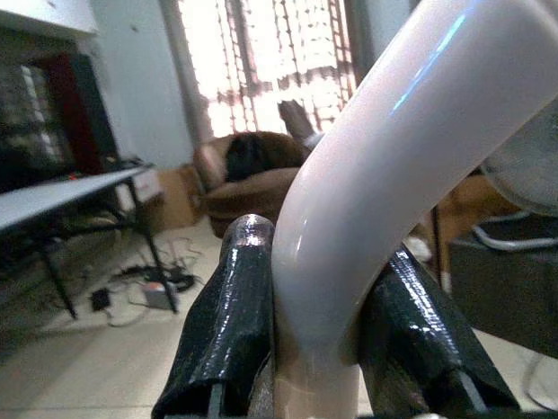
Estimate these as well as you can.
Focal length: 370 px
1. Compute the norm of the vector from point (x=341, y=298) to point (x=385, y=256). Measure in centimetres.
1.1 centimetres.
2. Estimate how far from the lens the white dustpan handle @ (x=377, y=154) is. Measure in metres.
0.059 metres.
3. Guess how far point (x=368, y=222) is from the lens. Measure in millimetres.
61 millimetres.
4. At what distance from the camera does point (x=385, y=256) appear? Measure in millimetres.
64 millimetres.
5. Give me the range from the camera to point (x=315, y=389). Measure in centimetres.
7.7 centimetres.
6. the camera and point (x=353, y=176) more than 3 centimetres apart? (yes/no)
Yes.
